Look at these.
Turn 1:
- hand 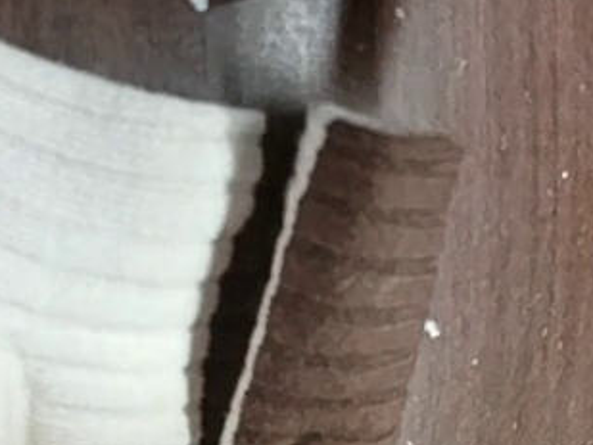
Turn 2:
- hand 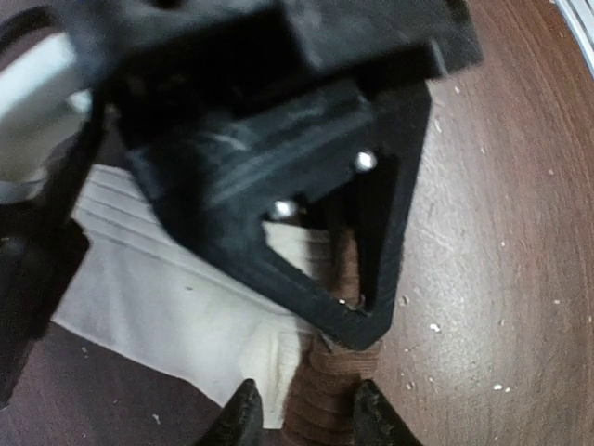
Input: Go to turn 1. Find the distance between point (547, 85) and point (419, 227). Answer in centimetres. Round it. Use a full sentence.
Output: Point (547, 85) and point (419, 227) are 7 cm apart.
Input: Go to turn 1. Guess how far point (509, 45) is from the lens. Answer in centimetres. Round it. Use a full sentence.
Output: From the lens, point (509, 45) is about 12 cm away.
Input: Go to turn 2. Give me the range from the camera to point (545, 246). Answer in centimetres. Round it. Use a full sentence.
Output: The photo places point (545, 246) at a depth of 12 cm.
